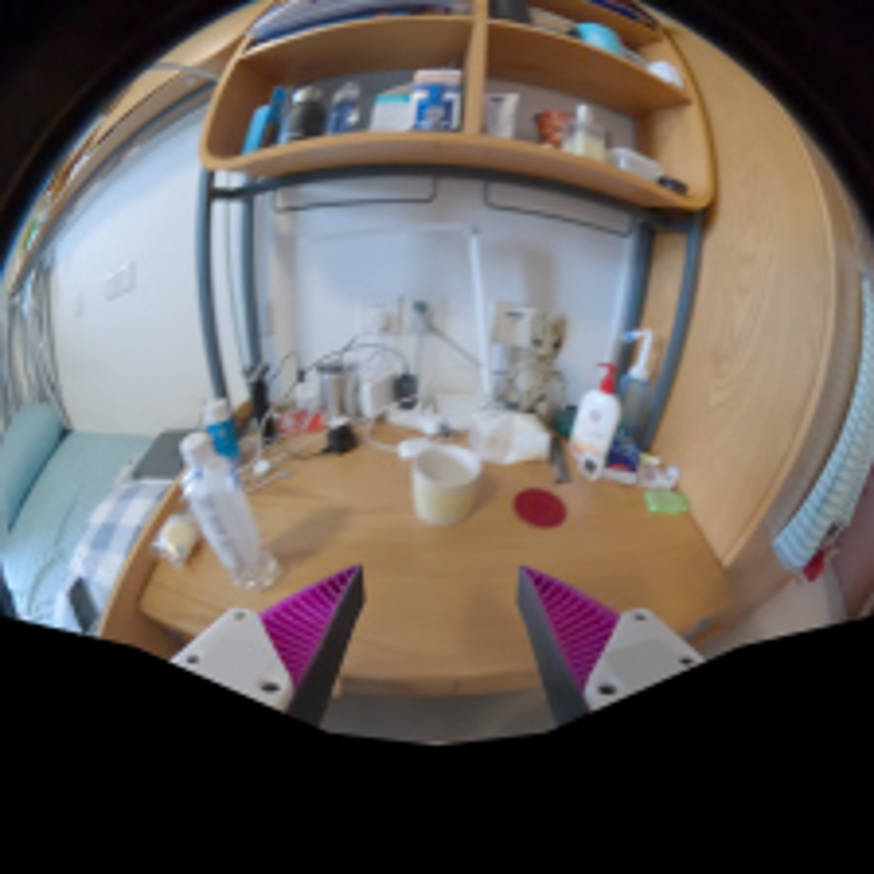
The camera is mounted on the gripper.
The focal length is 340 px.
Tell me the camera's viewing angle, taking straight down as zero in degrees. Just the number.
57

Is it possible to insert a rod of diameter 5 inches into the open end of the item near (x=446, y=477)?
Nope.

